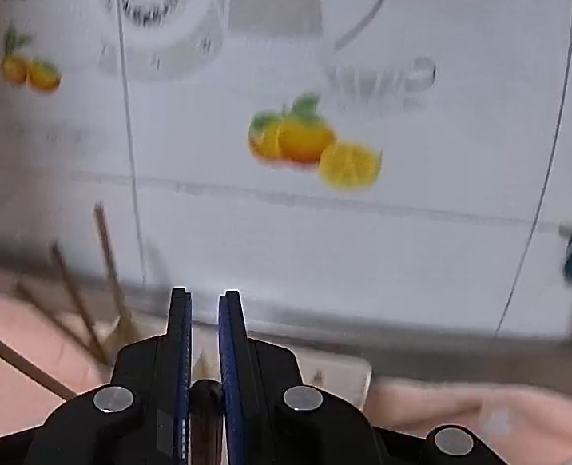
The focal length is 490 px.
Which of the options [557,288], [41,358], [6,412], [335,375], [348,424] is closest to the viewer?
[348,424]

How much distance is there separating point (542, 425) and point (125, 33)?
50.2cm

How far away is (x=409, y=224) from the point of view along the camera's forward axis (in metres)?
0.37

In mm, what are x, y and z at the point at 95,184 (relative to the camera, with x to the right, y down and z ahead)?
(-165, -41, 405)

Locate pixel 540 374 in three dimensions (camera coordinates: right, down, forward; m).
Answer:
(0.237, 0.132, 0.396)

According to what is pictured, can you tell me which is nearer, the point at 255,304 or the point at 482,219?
the point at 482,219

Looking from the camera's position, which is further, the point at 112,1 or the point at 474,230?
the point at 474,230

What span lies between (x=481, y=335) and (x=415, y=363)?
0.214 feet

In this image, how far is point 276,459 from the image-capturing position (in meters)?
0.07

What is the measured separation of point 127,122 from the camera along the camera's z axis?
1.210 feet

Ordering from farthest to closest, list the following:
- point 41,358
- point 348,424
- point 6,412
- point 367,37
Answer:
point 41,358 > point 6,412 > point 367,37 > point 348,424

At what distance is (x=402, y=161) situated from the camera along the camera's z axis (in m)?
0.35

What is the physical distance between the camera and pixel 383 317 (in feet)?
1.39

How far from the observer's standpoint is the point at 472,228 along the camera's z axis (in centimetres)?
36.5

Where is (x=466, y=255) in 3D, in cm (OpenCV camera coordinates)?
(14.5, 2.0, 37.8)

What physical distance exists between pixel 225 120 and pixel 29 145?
19.2 centimetres

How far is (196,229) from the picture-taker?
40.9cm

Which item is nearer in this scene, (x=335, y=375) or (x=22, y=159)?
(x=335, y=375)

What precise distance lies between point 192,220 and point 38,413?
258 mm

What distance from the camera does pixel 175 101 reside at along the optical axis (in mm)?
353

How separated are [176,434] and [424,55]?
0.30 m

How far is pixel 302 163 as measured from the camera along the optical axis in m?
0.36

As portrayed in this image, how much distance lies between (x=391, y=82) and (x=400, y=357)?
0.747 feet
